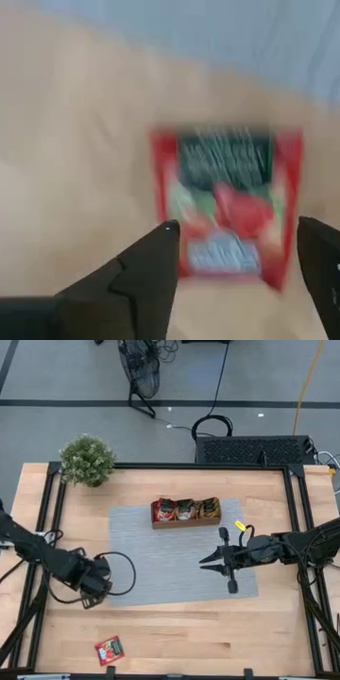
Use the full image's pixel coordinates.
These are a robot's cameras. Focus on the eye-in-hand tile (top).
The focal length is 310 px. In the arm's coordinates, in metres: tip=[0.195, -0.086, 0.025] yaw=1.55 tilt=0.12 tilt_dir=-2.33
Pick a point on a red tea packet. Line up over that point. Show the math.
Red tea packet: at (228, 190)
Spot straight below the gripper: (235, 202)
Error right in the picture ≈ -0.003 m
Error up in the picture ≈ 0.006 m
Picture right, in the arm's axes = (cos(yaw), sin(yaw)) = (cos(1.55), sin(1.55)) = (0.021, 1.000)
Picture up, in the arm's axes = (-sin(yaw), cos(yaw)) = (-1.000, 0.021)
Move = error right · picture right + error up · picture up = -0.003 · (0.021, 1.000) + 0.006 · (-1.000, 0.021) = (-0.006, -0.003) m
Target = tip + move = (0.195, -0.086) + (-0.006, -0.003) = (0.189, -0.089) m
Length of the move = √((-0.006)² + (-0.003)²) = 0.007 m
Already lined up (within 0.02 m)? 0.007 < 0.02, so yes
